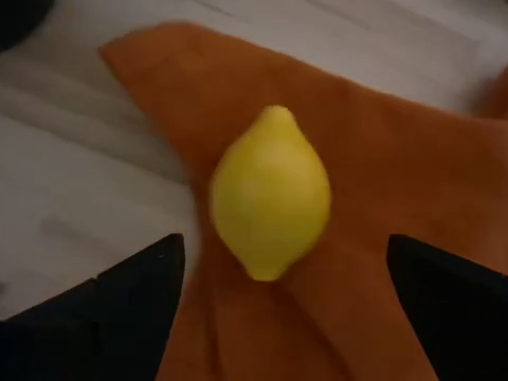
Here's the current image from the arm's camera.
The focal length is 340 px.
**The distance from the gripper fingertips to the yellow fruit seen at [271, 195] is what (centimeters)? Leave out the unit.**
2.0

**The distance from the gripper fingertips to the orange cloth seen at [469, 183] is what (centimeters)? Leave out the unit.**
7.5

